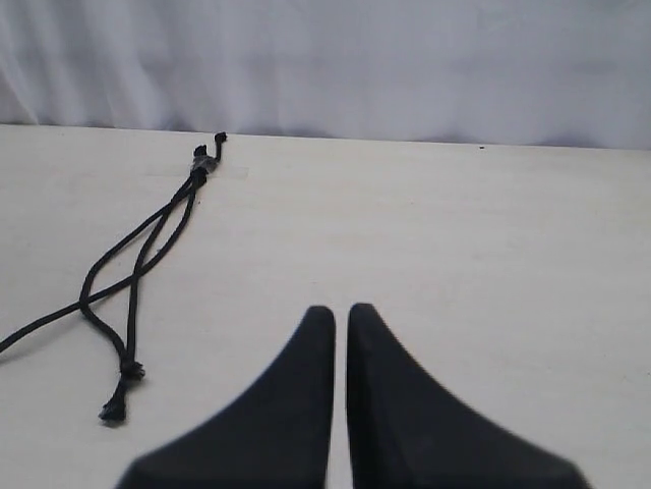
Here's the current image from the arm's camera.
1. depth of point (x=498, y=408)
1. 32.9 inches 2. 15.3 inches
2
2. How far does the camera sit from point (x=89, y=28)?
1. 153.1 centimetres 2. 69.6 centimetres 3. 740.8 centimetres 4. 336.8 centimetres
2
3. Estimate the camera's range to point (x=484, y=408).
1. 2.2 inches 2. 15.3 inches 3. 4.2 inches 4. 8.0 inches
2
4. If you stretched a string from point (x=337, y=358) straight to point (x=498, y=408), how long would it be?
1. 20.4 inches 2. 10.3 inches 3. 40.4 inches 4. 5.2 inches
4
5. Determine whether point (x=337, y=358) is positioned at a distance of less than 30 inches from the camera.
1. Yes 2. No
1
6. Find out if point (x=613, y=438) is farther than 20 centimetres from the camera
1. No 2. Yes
2
